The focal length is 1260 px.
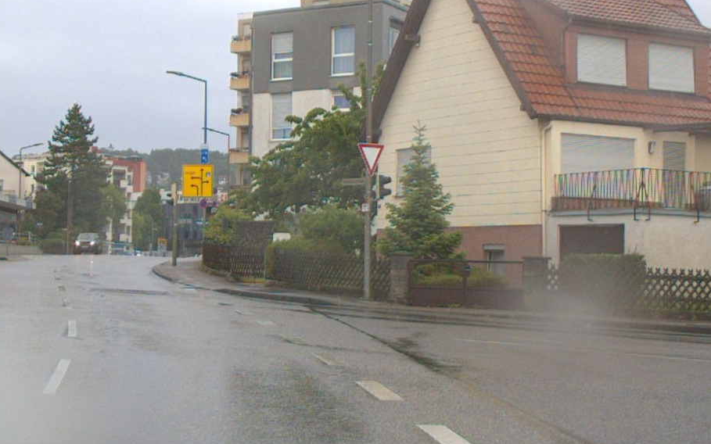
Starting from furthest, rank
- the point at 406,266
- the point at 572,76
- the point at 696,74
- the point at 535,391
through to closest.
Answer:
the point at 696,74 → the point at 572,76 → the point at 406,266 → the point at 535,391

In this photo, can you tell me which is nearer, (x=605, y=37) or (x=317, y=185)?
(x=605, y=37)

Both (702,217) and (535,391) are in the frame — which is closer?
(535,391)

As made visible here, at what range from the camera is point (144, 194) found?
59762 millimetres

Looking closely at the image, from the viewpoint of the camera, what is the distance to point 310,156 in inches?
1590

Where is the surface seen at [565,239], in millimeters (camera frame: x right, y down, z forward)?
(4989, 401, 30634)

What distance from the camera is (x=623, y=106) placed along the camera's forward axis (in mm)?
32724

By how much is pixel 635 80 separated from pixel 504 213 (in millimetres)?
4946

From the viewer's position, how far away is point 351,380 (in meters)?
13.3

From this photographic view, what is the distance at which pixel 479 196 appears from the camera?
3311 centimetres

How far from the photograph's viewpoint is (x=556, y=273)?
26912mm

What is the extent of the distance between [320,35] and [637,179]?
103ft

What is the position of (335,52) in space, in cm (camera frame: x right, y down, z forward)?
(-95, -788, 6158)

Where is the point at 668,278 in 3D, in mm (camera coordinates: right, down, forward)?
(6172, 1065, 25501)

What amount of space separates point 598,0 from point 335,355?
68.1 ft

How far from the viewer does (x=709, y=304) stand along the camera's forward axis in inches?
987

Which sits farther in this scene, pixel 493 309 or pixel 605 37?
pixel 605 37

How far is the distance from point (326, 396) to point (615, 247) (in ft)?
60.5

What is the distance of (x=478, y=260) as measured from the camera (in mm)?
33174

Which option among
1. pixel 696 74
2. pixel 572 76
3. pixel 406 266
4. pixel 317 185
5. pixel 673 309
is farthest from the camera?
pixel 317 185

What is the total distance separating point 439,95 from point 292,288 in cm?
655

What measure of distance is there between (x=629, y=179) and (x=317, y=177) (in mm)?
11578

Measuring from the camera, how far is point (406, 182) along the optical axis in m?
30.6
